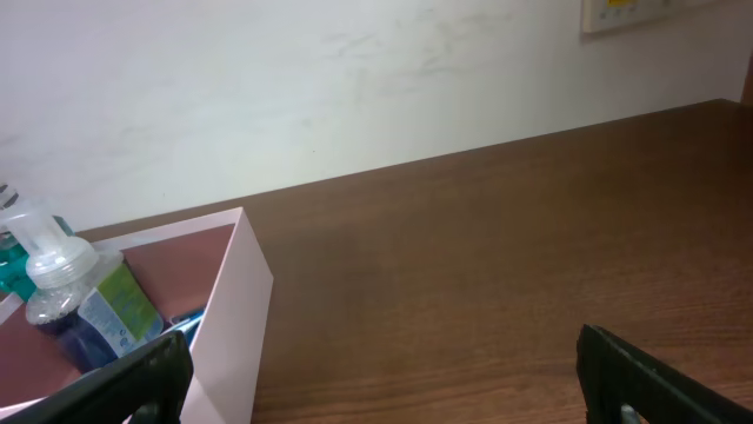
Lateral shift needed to align the end effector with the blue mouthwash bottle located at (25, 290), in millimetres? Format: JSON Use signs: + is left. Answer: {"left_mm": 278}
How much reach is still needed along the approach axis to get level with the blue mouthwash bottle located at (25, 290), in millimetres? Format: JSON Answer: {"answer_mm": 174}
